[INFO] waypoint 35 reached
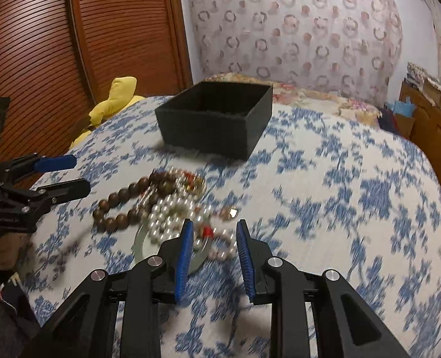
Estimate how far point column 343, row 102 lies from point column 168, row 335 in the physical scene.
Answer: Approx. 1408 millimetres
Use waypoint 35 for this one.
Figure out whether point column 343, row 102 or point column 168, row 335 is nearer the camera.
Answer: Point column 168, row 335
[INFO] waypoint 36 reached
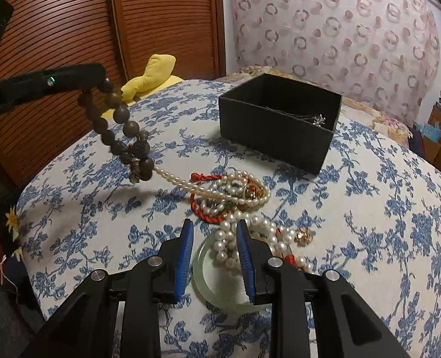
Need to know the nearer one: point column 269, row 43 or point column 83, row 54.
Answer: Point column 83, row 54
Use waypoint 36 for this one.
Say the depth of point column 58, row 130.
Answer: Approx. 561 millimetres
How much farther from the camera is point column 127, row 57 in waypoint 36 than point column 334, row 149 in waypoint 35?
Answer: 431 millimetres
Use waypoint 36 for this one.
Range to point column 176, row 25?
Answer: Approx. 770 millimetres
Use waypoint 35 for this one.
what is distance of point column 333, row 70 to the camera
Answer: Approx. 1474 millimetres
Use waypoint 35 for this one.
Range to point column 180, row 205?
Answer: Approx. 163 millimetres
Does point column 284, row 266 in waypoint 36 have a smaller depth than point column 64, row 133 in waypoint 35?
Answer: Yes
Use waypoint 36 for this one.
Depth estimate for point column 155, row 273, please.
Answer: Approx. 69 millimetres
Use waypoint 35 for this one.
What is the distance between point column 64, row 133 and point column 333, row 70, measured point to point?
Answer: Approx. 2241 millimetres
